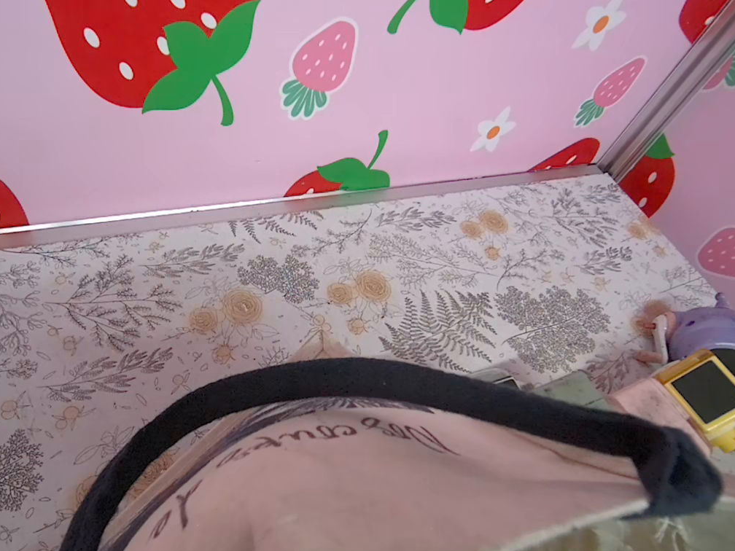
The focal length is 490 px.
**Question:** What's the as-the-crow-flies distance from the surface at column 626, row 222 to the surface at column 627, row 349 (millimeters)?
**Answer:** Best guess: 213 mm.

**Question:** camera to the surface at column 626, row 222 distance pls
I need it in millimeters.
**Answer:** Estimated at 733 mm.

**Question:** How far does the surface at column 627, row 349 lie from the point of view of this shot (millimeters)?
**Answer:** 585 mm or so.

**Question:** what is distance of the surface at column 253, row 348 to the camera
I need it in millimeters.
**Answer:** 434 mm.

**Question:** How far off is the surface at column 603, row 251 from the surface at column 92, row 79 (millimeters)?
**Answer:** The distance is about 607 mm.

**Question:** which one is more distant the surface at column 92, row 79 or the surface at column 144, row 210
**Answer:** The surface at column 144, row 210, by depth.

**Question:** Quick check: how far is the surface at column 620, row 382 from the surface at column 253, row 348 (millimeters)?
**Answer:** Somewhere around 381 mm.

